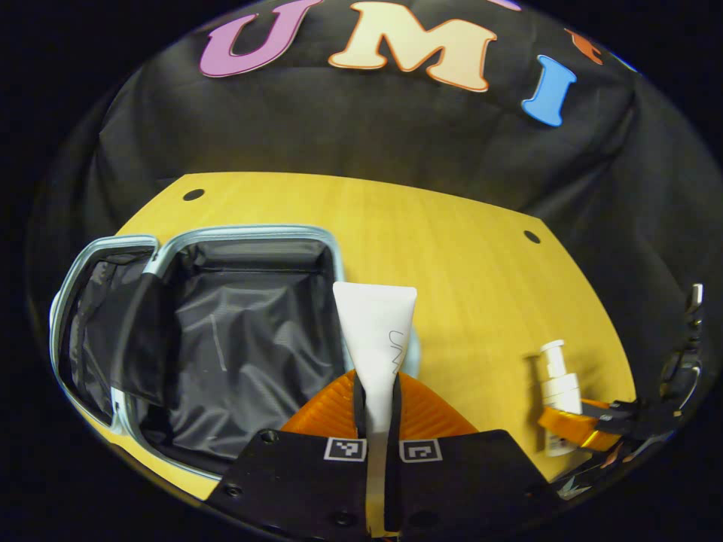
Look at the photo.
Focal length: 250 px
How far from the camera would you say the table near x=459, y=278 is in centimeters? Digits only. 36.9
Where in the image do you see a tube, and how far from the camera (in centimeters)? x=376, y=330, 13.5 centimetres
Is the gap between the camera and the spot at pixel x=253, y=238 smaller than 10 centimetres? no
